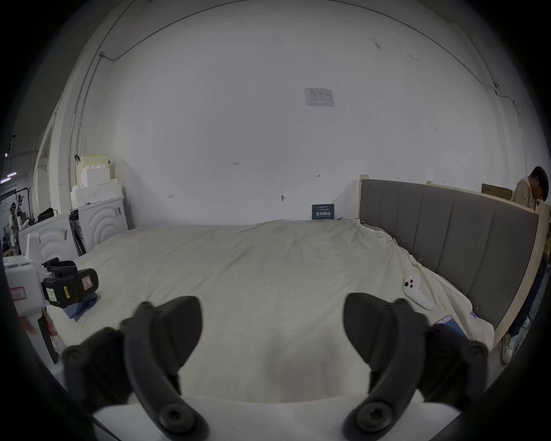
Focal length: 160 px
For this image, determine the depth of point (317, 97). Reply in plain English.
The depth at point (317, 97) is 99.7 centimetres.
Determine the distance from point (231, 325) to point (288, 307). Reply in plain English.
Point (231, 325) and point (288, 307) are 15.6 centimetres apart.
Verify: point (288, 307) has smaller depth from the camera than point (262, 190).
Yes.
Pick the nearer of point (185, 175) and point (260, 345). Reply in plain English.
Of point (185, 175) and point (260, 345), the camera is closer to point (260, 345).
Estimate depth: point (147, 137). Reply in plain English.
In camera coordinates, point (147, 137) has a depth of 111.2 centimetres.
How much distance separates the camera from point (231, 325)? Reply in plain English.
From the viewpoint of this photo, point (231, 325) is 33.9 centimetres away.
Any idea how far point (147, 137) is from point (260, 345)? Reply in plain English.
The direct distance between point (147, 137) and point (260, 345) works out to 180.3 centimetres.
